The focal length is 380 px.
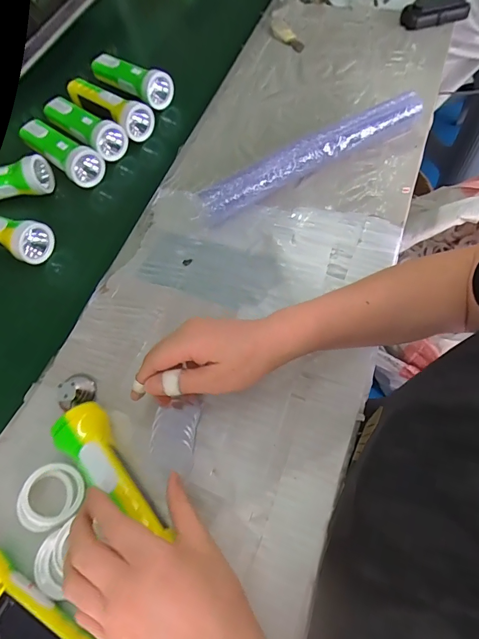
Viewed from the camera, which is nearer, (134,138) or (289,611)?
(289,611)

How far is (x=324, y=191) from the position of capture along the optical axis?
0.50 m

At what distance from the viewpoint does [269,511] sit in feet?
1.14

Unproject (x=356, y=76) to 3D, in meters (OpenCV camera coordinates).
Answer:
(0.170, -0.354, 0.557)

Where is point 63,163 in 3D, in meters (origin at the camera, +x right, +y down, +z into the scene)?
(-0.229, -0.203, 0.499)

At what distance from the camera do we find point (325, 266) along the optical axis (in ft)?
1.50

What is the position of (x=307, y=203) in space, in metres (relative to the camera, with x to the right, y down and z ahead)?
(0.089, -0.151, 0.498)

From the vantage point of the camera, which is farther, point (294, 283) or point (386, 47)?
point (386, 47)

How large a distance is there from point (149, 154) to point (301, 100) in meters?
0.23

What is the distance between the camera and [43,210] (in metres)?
0.54

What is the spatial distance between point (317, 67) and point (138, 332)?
455 mm

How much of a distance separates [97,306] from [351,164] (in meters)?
0.38

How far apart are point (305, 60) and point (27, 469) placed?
2.044 ft

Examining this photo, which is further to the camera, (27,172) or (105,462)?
(27,172)

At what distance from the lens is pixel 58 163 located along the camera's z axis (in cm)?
50.6

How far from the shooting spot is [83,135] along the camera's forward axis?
515 millimetres

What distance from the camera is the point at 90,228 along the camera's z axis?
56.9cm

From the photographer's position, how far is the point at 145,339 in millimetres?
425

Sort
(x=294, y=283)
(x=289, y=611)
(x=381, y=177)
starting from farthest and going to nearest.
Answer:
(x=381, y=177), (x=294, y=283), (x=289, y=611)

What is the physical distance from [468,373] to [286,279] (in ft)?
0.83

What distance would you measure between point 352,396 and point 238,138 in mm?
372

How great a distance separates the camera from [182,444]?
0.38 meters

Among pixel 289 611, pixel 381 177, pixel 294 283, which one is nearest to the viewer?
pixel 289 611
